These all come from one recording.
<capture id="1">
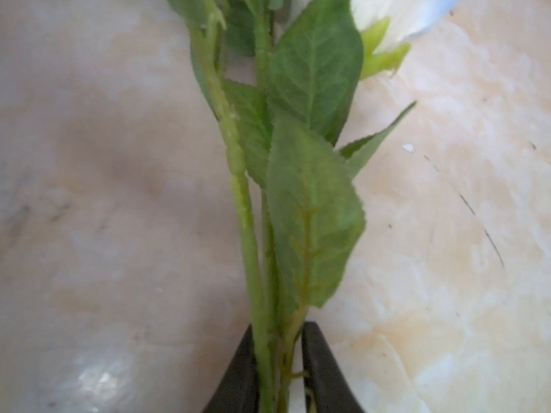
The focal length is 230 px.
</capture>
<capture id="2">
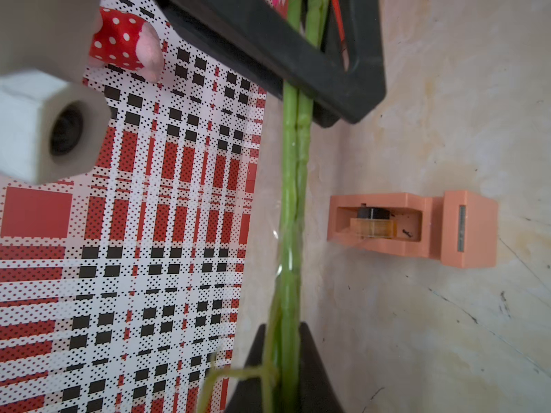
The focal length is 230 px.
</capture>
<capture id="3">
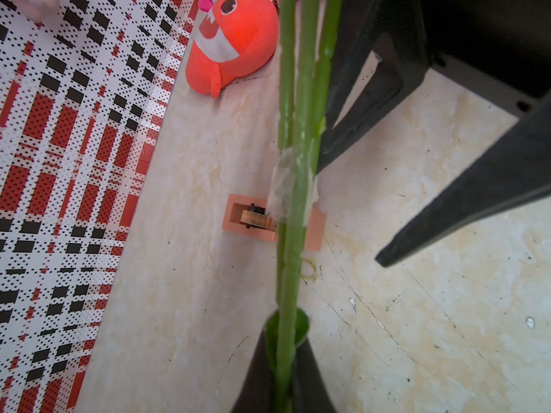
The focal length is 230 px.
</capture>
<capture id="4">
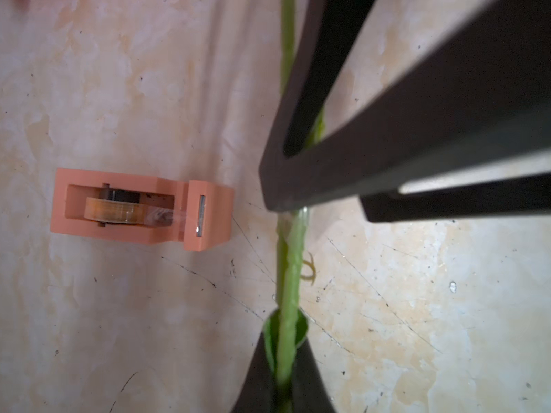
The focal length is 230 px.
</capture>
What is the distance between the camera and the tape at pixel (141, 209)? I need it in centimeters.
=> Approximately 16.1 centimeters.
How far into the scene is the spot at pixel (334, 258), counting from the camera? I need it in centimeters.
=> Approximately 19.2 centimeters.
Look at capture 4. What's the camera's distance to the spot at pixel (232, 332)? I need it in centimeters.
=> Approximately 20.3 centimeters.
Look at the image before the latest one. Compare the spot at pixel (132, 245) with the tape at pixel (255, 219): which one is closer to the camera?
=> The tape at pixel (255, 219).
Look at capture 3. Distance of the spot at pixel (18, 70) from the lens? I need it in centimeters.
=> Approximately 35.8 centimeters.
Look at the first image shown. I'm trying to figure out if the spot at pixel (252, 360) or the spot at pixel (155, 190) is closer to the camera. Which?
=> The spot at pixel (252, 360).
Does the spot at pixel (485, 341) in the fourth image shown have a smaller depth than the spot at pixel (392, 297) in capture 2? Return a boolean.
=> True
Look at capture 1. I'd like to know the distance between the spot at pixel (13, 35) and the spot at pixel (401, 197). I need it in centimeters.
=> Approximately 18.0 centimeters.
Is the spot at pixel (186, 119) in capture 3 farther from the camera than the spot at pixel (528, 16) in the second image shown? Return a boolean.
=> True
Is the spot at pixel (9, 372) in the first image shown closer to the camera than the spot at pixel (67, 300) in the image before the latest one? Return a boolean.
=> True
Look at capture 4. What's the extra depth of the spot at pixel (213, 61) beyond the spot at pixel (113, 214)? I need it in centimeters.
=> Approximately 5.6 centimeters.
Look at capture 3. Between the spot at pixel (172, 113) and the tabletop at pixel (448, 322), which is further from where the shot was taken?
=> The spot at pixel (172, 113).
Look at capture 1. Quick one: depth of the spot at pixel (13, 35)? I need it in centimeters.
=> Approximately 9.3 centimeters.
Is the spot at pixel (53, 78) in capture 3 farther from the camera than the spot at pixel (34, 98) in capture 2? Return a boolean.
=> True
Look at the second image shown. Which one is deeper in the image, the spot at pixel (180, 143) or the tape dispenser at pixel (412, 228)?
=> The spot at pixel (180, 143).
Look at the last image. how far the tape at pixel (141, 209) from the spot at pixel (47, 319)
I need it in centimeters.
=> Approximately 17.6 centimeters.
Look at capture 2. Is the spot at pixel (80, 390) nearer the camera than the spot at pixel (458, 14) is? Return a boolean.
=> False
